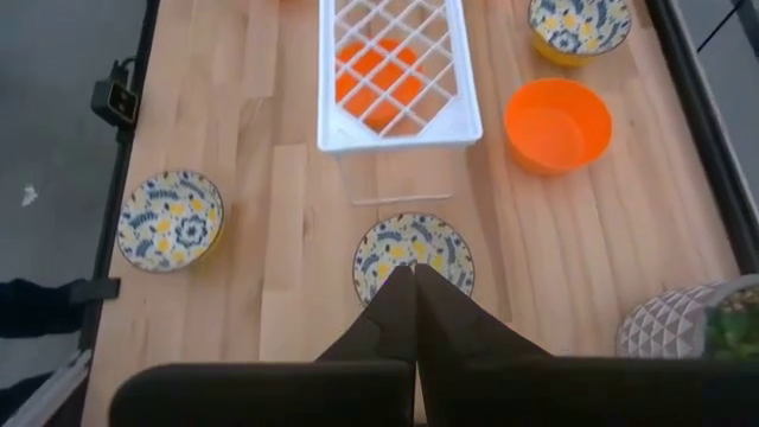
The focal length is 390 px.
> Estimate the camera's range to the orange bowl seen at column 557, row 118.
Maybe 47.5 cm.
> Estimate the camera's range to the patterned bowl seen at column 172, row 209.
Maybe 46.2 cm.
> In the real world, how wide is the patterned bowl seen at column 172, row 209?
Around 12.0 cm across.
